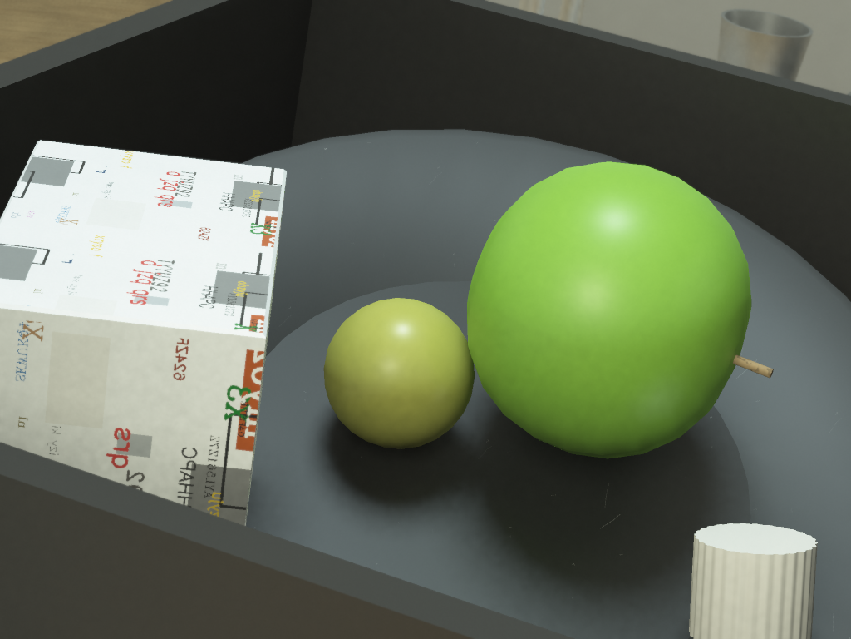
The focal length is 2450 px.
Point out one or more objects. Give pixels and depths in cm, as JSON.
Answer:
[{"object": "ball", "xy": [399, 373], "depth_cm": 62.9}]

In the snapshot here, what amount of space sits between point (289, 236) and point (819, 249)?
0.597 feet

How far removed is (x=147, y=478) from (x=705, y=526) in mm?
193

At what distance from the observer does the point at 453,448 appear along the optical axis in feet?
2.16

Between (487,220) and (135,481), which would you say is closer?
(135,481)

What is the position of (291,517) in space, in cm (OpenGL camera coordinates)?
(-3.5, -5.1, -63.6)

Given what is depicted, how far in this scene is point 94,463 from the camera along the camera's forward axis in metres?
0.51

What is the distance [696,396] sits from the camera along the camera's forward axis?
0.62m

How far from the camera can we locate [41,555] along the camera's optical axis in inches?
17.28

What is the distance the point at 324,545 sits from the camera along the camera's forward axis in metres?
0.63

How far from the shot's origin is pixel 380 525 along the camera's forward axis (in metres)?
0.64

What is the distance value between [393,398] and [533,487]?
0.166ft

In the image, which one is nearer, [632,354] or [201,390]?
[201,390]

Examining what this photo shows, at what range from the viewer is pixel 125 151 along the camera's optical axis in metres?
0.61

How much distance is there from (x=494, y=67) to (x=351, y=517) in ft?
0.70

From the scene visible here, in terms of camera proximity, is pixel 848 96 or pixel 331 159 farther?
pixel 848 96

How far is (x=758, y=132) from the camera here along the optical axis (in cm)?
77.3

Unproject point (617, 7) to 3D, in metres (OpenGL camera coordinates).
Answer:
(0.342, 0.552, -4.351)
